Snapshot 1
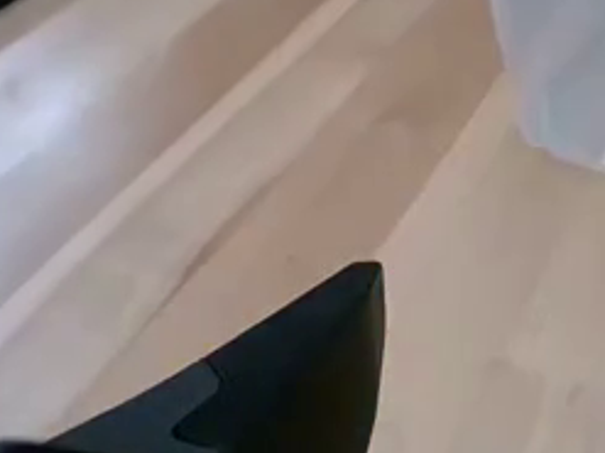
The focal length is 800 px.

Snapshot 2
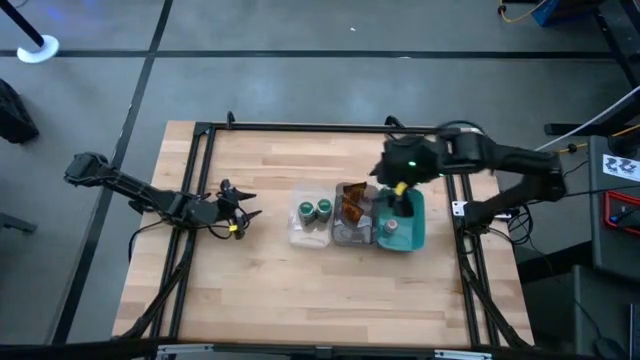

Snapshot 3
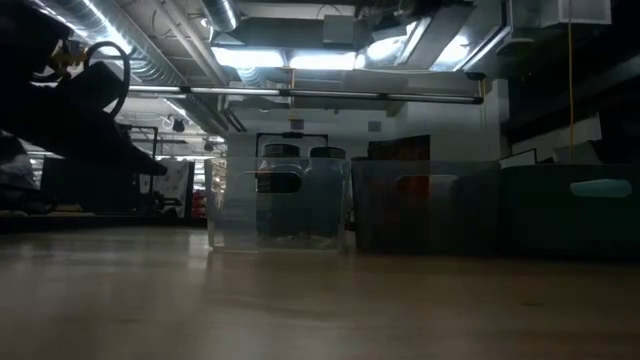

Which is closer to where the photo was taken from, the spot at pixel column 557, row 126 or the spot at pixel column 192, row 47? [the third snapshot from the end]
the spot at pixel column 557, row 126
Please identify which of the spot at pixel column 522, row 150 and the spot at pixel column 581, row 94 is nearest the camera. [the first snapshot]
the spot at pixel column 581, row 94
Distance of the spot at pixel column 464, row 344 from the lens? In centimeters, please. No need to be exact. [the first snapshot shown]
21 cm
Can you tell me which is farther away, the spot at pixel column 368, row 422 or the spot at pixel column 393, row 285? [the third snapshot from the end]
the spot at pixel column 393, row 285
